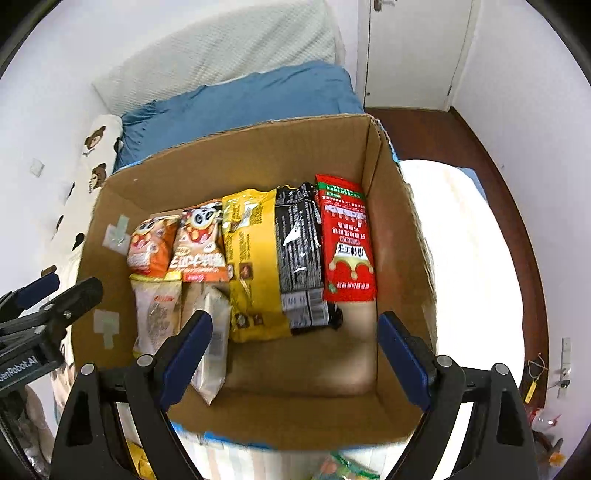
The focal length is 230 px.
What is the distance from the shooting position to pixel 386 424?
137 mm

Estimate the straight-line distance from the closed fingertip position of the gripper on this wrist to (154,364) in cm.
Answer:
8.3

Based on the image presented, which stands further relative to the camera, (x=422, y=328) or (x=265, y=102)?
(x=265, y=102)

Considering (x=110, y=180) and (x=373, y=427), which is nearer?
(x=373, y=427)

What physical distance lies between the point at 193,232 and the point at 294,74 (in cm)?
119.8

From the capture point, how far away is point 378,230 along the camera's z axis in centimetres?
23.2

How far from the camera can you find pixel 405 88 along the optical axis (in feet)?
4.396

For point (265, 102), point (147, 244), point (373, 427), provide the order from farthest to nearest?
point (265, 102), point (147, 244), point (373, 427)

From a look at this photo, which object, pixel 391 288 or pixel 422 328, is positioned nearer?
pixel 422 328

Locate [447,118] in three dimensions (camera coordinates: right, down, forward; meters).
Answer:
(1.340, -1.196, 1.442)

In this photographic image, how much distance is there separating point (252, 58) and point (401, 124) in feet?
3.876

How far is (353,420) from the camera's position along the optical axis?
15.4 cm

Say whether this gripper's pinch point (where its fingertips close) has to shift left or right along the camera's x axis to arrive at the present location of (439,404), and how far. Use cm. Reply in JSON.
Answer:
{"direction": "right", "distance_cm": 4.3}

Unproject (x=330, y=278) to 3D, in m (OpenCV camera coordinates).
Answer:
(0.032, 0.025, 0.220)

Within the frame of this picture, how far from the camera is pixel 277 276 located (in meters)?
0.232

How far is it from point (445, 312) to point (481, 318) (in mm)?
58

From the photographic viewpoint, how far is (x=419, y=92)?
4.477ft

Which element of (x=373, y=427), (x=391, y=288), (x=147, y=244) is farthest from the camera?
(x=147, y=244)

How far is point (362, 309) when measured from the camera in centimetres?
24.0

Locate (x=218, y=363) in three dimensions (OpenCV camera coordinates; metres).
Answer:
(-0.082, 0.115, 0.209)

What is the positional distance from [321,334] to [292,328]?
0.032 meters

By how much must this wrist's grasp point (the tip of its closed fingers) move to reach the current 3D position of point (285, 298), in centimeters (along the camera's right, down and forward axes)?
(-1.3, 0.9, 9.7)

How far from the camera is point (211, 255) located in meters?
0.257

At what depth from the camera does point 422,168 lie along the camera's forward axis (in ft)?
0.938

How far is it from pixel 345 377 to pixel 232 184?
267 mm

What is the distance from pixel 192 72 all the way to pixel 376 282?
5.274ft

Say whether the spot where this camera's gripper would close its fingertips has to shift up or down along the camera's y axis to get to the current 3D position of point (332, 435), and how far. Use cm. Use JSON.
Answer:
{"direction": "down", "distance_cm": 10.1}
